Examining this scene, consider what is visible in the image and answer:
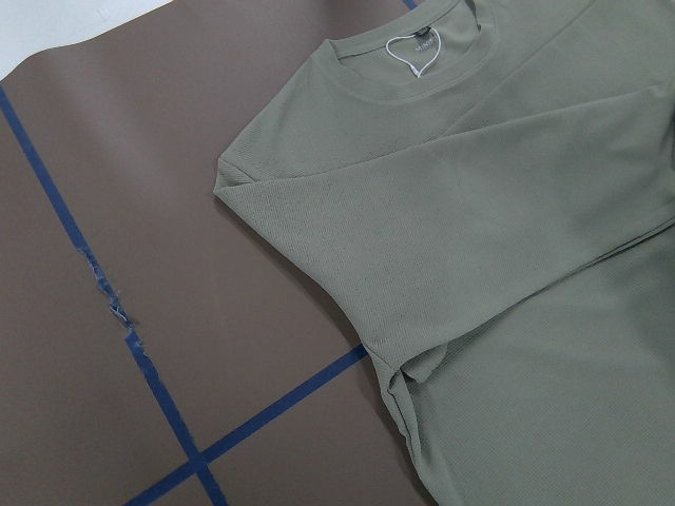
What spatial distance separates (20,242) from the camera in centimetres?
41.3

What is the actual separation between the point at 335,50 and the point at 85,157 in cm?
25.8

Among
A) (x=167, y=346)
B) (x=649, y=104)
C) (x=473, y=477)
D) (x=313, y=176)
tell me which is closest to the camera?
(x=473, y=477)

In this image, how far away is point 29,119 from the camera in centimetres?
45.2

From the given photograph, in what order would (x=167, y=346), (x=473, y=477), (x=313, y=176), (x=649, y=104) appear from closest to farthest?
(x=473, y=477)
(x=167, y=346)
(x=313, y=176)
(x=649, y=104)

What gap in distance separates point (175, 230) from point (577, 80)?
41.3 centimetres

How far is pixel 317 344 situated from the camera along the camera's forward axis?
0.394 m

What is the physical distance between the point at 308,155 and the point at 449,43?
0.193 meters

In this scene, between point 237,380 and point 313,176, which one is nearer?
point 237,380

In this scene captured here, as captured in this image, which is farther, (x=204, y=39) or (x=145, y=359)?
(x=204, y=39)

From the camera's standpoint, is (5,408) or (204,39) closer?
(5,408)

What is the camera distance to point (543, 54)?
497 millimetres

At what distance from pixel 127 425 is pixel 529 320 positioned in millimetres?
328

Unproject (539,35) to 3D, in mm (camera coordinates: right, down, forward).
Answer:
(208, -228, 505)

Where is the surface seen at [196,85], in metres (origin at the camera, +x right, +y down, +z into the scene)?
(-0.136, -0.163, 0.471)

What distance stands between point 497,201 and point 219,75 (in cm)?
28.9

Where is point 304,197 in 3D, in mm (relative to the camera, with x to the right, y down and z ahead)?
(-30, -52, 433)

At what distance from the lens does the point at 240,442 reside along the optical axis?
368 mm

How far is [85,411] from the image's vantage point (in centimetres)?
37.1

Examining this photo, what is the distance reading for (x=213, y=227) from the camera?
42.4 cm

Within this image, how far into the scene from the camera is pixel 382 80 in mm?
480

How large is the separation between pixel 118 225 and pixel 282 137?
16.3 cm

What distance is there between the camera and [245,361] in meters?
0.388
